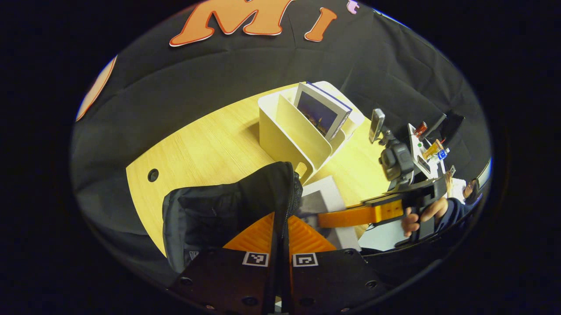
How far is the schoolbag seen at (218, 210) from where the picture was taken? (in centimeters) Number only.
31.6
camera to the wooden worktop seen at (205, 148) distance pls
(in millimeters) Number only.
462
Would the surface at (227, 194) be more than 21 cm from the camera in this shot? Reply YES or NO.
YES
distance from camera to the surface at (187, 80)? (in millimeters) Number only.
306
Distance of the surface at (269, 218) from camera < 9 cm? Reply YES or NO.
NO
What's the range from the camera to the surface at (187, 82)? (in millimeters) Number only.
315
